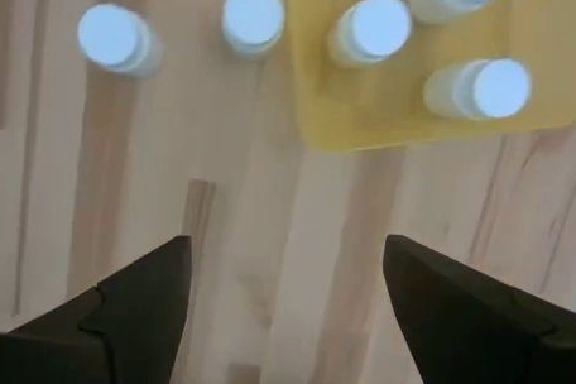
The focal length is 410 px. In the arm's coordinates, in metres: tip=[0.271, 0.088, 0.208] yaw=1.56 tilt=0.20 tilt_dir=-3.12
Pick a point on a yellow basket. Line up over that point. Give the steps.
Yellow basket: at (363, 113)
Spot straight below the gripper: (266, 158)
Gap right in the image ≈ 0.076 m
Gap up in the image ≈ 0.037 m
Image right, in the arm's axes = (cos(yaw), sin(yaw)) = (cos(1.56), sin(1.56)) = (0.011, 1.000)
Image up, in the arm's axes = (-sin(yaw), cos(yaw)) = (-1.000, 0.011)
Move = gap right · image right + gap up · image up = 0.076 · (0.011, 1.000) + 0.037 · (-1.000, 0.011) = (-0.036, 0.076) m
Goal = tip + move = (0.271, 0.088) + (-0.036, 0.076) = (0.235, 0.164) m
Length of the move = √((-0.036)² + 0.076²) = 0.084 m
Lined up before moving (within 0.02 m)? 0.084 ≥ 0.02, so no
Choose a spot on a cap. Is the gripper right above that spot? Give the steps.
Cap: at (253, 19)
Spot straight below the gripper: (266, 158)
Gap right in the image ≈ -0.011 m
Gap up in the image ≈ 0.091 m
Image right, in the arm's axes = (cos(yaw), sin(yaw)) = (cos(1.56), sin(1.56)) = (0.011, 1.000)
Image up, in the arm's axes = (-sin(yaw), cos(yaw)) = (-1.000, 0.011)
Move = gap right · image right + gap up · image up = -0.011 · (0.011, 1.000) + 0.091 · (-1.000, 0.011) = (-0.091, -0.010) m
Goal = tip + move = (0.271, 0.088) + (-0.091, -0.010) = (0.180, 0.078) m
Length of the move = √((-0.091)² + (-0.010)²) = 0.092 m
Lined up (within 0.02 m)? 0.092 ≥ 0.02, so no
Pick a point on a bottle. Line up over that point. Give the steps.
Bottle: at (118, 41)
Spot straight below the gripper: (266, 158)
Gap right in the image ≈ -0.093 m
Gap up in the image ≈ 0.078 m
Image right, in the arm's axes = (cos(yaw), sin(yaw)) = (cos(1.56), sin(1.56)) = (0.011, 1.000)
Image up, in the arm's axes = (-sin(yaw), cos(yaw)) = (-1.000, 0.011)
Move = gap right · image right + gap up · image up = -0.093 · (0.011, 1.000) + 0.078 · (-1.000, 0.011) = (-0.079, -0.092) m
Goal = tip + move = (0.271, 0.088) + (-0.079, -0.092) = (0.192, -0.004) m
Length of the move = √((-0.079)² + (-0.092)²) = 0.121 m
Lined up before moving (within 0.02 m)? 0.121 ≥ 0.02, so no
